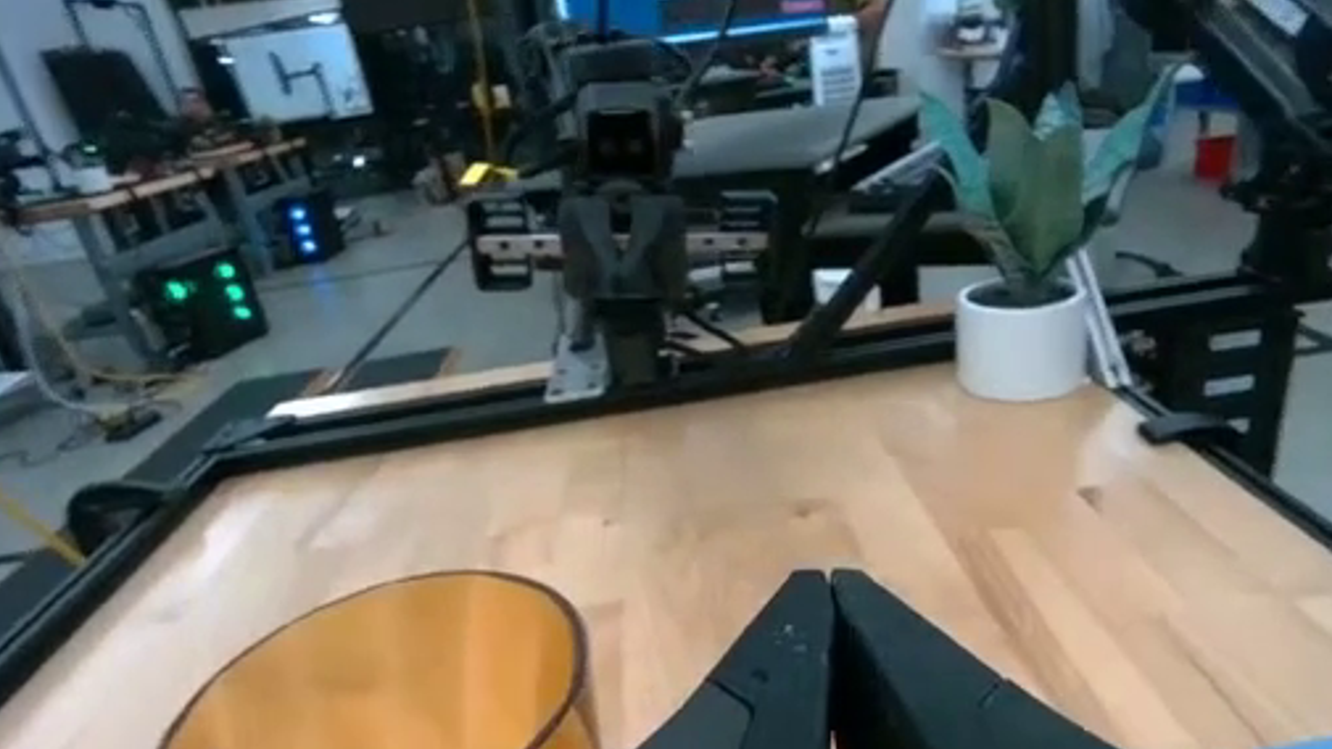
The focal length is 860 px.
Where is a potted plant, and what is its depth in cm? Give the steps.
Position in the image: (1024, 307)
Edges: (1047, 96), (1077, 384)
Span in pixels = sqrt((1077 - 1047)^2 + (384 - 96)^2) = 290 px
Physical span: about 21.5 cm
Depth = focal length * physical span / span in pixels = 860 * 21.5 / 290 = 63.8 cm
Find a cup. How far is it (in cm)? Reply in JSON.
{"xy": [378, 692], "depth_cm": 22.3}
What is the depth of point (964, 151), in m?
0.65
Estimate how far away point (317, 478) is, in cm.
71.0
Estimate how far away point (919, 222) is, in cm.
72.0
